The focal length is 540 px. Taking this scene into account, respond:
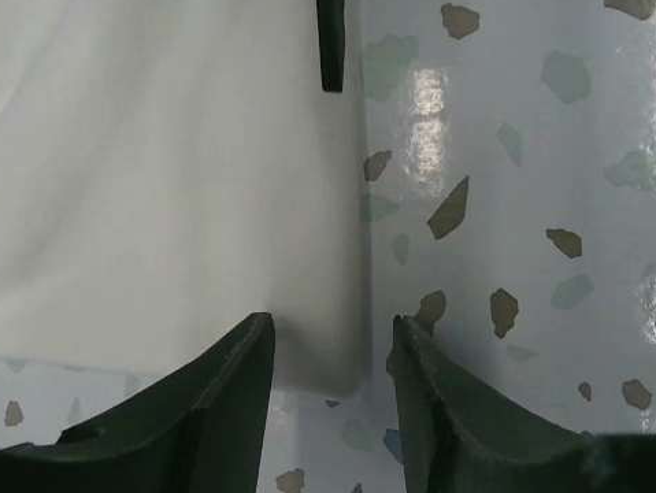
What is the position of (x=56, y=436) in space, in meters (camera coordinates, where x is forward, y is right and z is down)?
(0.203, -0.100, 0.070)

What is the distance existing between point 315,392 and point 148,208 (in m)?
0.08

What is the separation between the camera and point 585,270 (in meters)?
0.14

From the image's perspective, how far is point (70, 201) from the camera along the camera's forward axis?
7.43 inches

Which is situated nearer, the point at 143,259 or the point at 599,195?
the point at 599,195

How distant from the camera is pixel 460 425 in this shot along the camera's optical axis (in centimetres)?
7.5

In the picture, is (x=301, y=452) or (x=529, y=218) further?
(x=301, y=452)

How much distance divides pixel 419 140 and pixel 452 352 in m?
0.06

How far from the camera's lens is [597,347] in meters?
0.14

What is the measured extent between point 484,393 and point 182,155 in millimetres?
122

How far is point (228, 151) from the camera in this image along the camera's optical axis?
166 mm

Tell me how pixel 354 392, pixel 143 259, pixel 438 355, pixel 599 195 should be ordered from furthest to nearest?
pixel 143 259 > pixel 354 392 > pixel 599 195 > pixel 438 355

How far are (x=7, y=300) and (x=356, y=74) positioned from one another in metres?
0.15

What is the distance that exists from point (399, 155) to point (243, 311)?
68 mm

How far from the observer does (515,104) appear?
0.447 ft

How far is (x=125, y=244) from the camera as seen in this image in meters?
0.18

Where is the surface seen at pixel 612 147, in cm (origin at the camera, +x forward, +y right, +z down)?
(13.0, 7.2, -2.5)

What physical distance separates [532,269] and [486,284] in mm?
13

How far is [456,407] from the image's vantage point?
3.27 inches

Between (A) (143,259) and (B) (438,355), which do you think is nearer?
(B) (438,355)

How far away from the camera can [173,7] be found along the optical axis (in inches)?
6.57

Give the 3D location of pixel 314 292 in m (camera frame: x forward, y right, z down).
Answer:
(0.160, -0.004, 0.014)

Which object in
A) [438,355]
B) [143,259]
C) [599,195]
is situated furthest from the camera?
[143,259]
